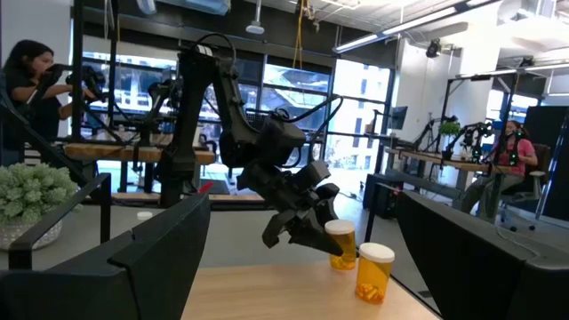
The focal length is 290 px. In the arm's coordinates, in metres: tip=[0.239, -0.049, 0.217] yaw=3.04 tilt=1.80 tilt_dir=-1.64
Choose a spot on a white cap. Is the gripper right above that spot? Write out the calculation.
White cap: at (376, 252)
Going straight down, the gripper lands: below the image
Gap right in the image: about 0.137 m
Gap up in the image: about 0.269 m
Image right, in the arm's axes = (cos(yaw), sin(yaw)) = (cos(3.04), sin(3.04)) = (-0.995, 0.101)
Image up, in the arm's axes = (-sin(yaw), cos(yaw)) = (-0.101, -0.995)
Move = gap right * image right + gap up * image up = 0.137 * (-0.995, 0.101) + 0.269 * (-0.101, -0.995) = (-0.163, -0.254) m
Target = tip + move = (0.239, -0.049) + (-0.163, -0.254) = (0.076, -0.303) m
Length of the move = sqrt((-0.163)^2 + (-0.254)^2) = 0.302 m
Lined up (within 0.02 m)? 0.302 >= 0.02, so no
